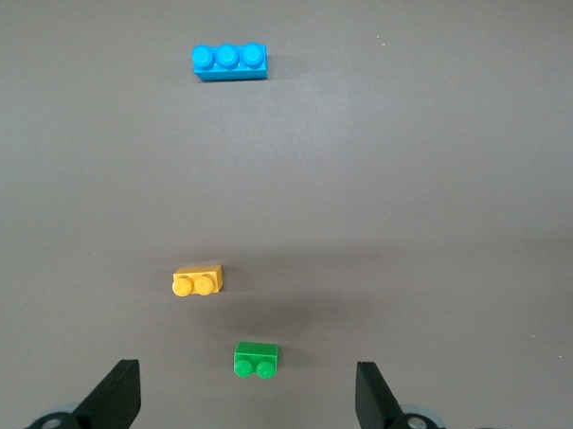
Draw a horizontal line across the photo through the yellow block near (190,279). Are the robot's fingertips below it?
Yes.
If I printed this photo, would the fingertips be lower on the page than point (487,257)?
Yes.
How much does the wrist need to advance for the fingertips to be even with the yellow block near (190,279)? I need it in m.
It's 0.350 metres.
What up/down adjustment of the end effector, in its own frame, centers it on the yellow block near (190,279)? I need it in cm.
It's 3.7 centimetres down.
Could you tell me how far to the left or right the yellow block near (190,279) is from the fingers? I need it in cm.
Probably 10.6 centimetres left.
